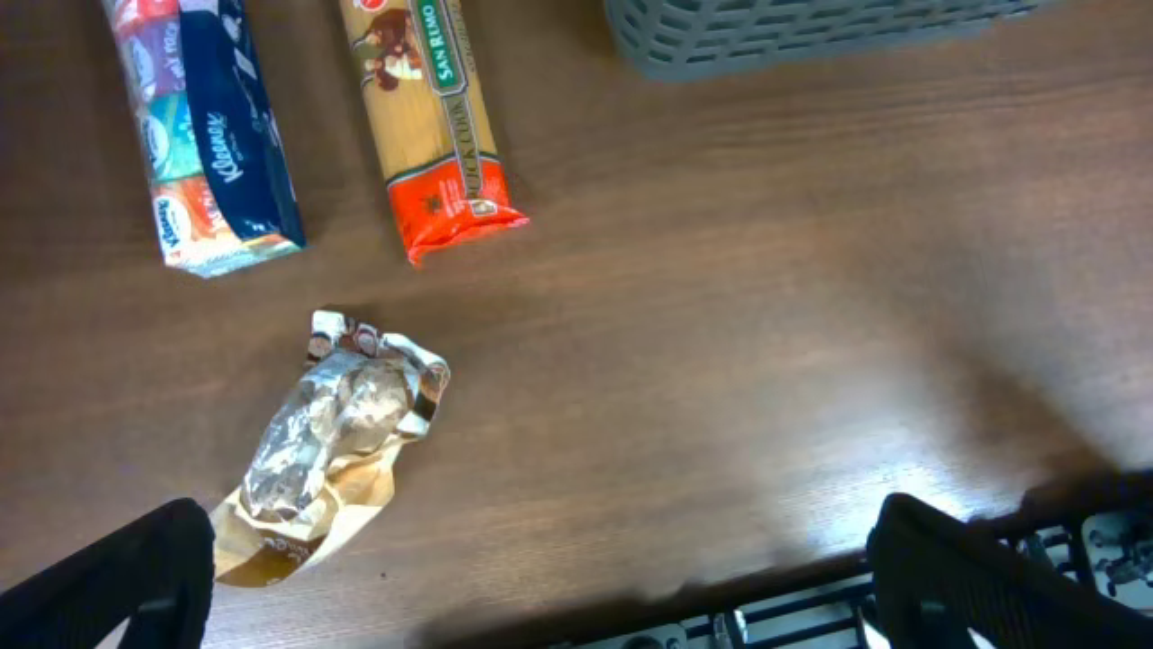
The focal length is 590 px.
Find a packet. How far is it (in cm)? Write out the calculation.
Position in the image: (357, 408)
Edge pixels: (262, 584), (390, 334)
Size in pixels = sqrt((390 - 262)^2 + (584 - 334)^2) = 281 px
True size: about 17.9 cm
Depth = focal length * true size / size in pixels = 590 * 17.9 / 281 = 37.6 cm
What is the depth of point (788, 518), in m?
0.433
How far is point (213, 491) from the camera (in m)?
0.403
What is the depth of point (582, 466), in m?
0.425
